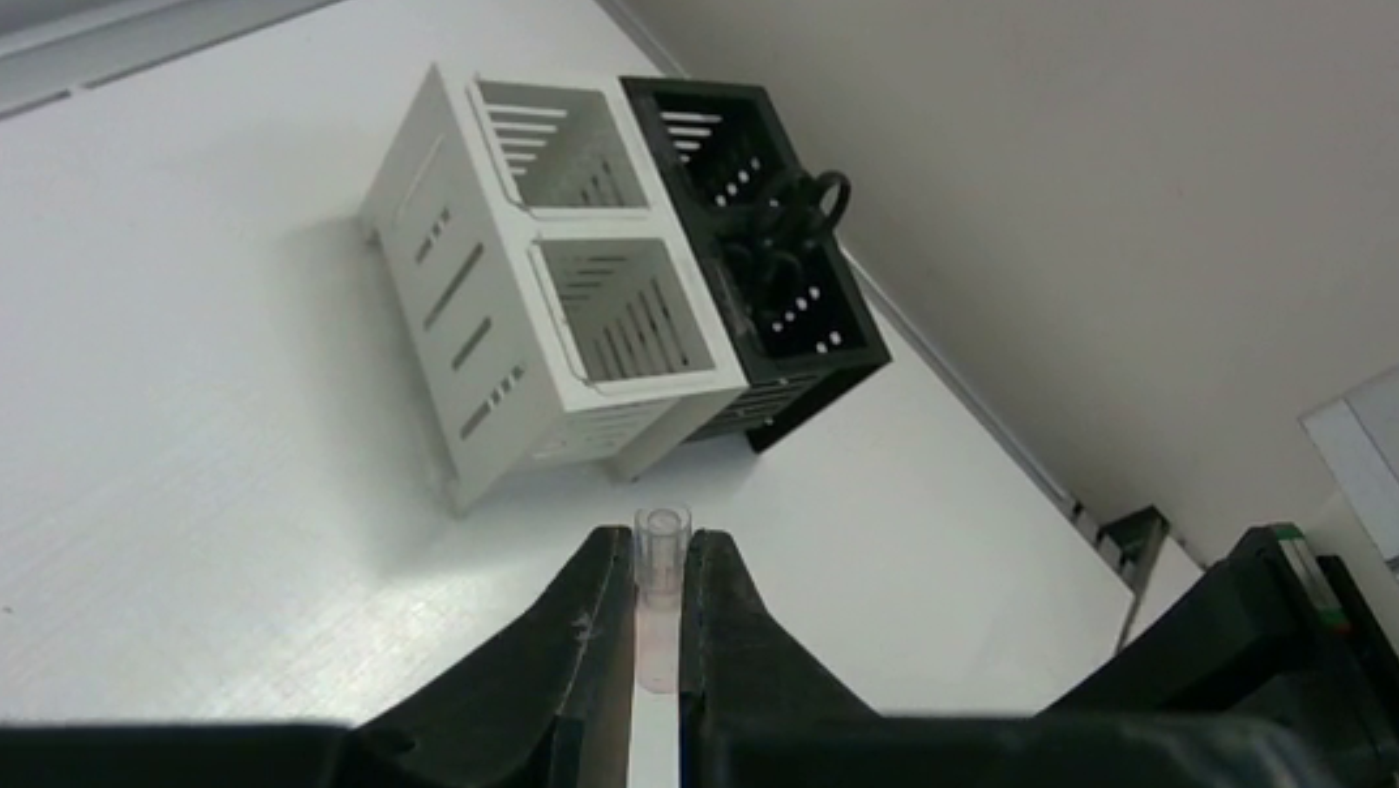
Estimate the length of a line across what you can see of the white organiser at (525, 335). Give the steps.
True size ≈ 14.9 cm
Edge pixels: (405, 313), (679, 224)
Size in pixels = √((679 − 405)² + (313 − 224)²) = 288 px
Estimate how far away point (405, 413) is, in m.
0.534
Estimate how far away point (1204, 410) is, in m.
0.780
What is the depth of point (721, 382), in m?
0.489
